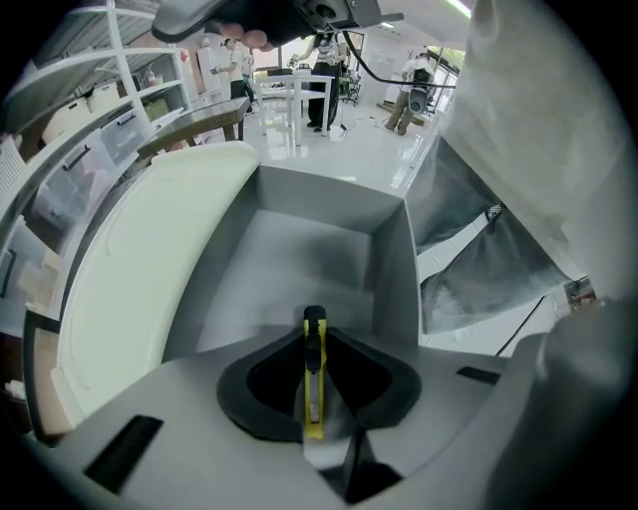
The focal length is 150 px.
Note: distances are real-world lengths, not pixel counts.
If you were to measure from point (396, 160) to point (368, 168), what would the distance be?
56.7 cm

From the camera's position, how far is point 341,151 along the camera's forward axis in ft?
4.932

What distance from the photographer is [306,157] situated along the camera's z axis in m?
1.383

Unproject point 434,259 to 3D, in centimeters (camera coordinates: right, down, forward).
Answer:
(90.6, 1.8, 97.9)

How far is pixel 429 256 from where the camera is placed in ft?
3.242

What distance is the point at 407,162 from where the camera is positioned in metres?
1.600

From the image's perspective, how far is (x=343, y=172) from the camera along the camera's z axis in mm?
1329

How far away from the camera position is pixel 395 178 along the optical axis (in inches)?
54.83

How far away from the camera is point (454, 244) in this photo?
3.441ft

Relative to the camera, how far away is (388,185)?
4.333ft

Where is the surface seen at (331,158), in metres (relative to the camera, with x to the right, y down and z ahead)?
(0.167, -1.039, 1.418)

